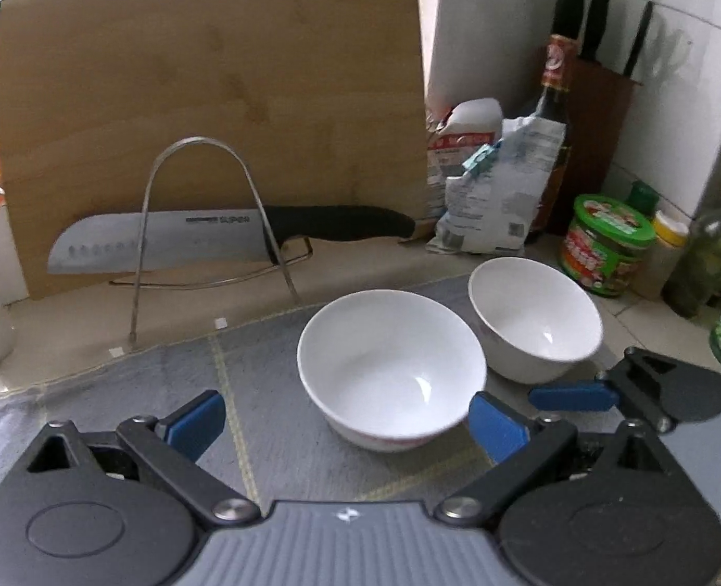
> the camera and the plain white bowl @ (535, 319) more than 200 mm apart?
yes
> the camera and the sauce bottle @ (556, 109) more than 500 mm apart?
no
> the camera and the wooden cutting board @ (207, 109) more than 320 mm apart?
no
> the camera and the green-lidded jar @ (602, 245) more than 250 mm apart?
yes
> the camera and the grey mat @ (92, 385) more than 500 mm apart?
no
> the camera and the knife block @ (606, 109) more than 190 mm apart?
yes
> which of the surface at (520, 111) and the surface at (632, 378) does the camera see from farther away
the surface at (520, 111)
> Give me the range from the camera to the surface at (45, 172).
~196 mm
